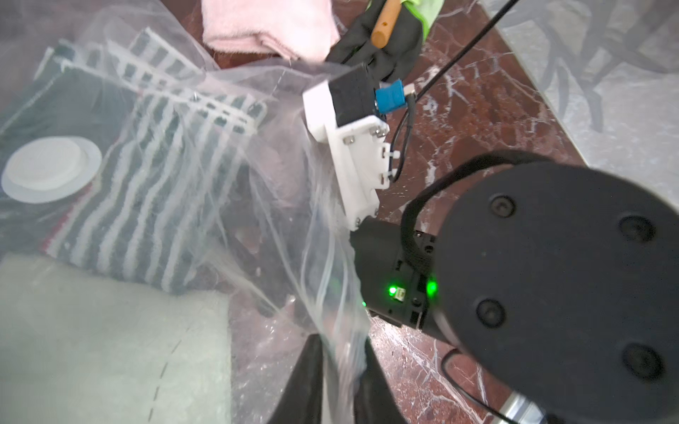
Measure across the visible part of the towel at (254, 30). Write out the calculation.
Physical size ≈ 15.8 cm
Edge pixels: (204, 30), (337, 30)
Apparent size = 337 − 204 = 133 px
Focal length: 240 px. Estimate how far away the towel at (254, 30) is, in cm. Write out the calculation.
Depth = focal length × physical size ÷ apparent size = 240 × 15.8 ÷ 133 = 28.5 cm
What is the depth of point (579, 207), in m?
0.060
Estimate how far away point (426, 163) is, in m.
0.322
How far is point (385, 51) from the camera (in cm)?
32.3
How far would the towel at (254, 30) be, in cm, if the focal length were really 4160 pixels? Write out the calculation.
Depth = focal length × physical size ÷ apparent size = 4160 × 15.8 ÷ 133 = 494.2 cm
